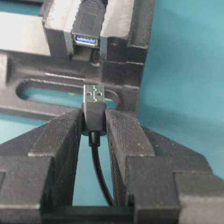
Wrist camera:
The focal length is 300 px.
For this image, determine the depth of point (41,184). A rough figure will do.
Answer: 7cm
I'd like to know the distance between point (84,58) and point (1,10). A rough figure will do.
Answer: 11cm
Along the viewing direction, how far away is the fixed female connector located at (86,35)? A rough figure will do.
Answer: 19cm
If you measured straight from the fixed female connector located at (86,35) to point (204,122) with a ruler, what would you get? A rough figure will do.
Answer: 11cm
Length of the straight line joining point (91,55) and point (125,50)? A rough figure will do.
Answer: 3cm
Report the point-to-point distance between point (26,166) and point (41,184). A rough figure will do.
Answer: 1cm
How much further away from here is point (1,10) than point (84,58)? A rough figure will do.
Answer: 6cm
closest to cam between point (26,166) and point (204,122)?
Answer: point (26,166)
